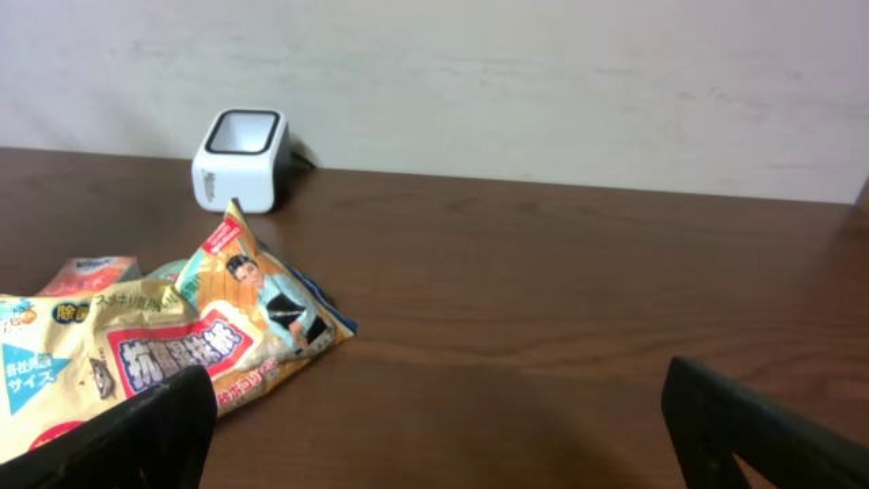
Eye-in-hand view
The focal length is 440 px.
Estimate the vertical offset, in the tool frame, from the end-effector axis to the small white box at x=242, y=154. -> down by 3.8 cm
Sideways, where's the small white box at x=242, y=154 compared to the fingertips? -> left by 20.5 cm
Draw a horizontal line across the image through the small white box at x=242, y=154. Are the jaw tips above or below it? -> below
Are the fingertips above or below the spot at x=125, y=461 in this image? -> above
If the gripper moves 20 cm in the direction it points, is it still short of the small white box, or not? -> yes
